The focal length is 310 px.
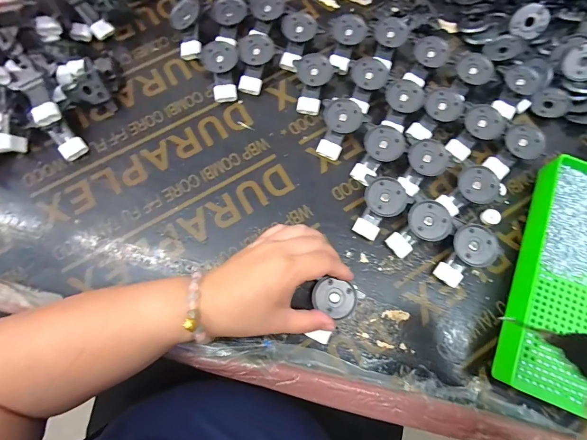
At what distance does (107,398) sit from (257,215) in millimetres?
376

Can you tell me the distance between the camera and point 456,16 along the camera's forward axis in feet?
1.39

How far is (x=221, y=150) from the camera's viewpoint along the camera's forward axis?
37.1cm

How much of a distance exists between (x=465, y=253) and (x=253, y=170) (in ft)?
0.81

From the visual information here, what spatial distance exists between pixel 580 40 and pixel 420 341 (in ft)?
1.33

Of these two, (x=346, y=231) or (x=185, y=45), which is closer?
(x=346, y=231)

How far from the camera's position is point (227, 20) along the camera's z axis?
1.279 ft

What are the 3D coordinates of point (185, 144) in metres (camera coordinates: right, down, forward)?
(-0.129, -0.091, 0.371)

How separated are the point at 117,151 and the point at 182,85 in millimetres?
116

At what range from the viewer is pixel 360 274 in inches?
13.27

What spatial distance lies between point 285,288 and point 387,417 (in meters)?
0.16

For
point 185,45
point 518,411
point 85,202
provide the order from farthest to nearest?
point 185,45 → point 85,202 → point 518,411

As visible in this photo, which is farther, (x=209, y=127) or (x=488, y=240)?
(x=209, y=127)

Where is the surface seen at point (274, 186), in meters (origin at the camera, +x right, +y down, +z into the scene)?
(-0.022, -0.040, 0.361)

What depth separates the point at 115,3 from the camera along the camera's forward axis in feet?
1.27

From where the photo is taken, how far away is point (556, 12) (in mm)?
385

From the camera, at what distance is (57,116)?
0.34 meters

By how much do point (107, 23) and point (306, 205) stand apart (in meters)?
0.35

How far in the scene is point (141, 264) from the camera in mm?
333

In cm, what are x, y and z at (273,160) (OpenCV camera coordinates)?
(-2.4, -7.2, 37.0)

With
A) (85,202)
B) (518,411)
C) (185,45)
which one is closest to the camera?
(518,411)

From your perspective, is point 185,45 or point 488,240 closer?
point 488,240

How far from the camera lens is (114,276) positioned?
1.086 feet
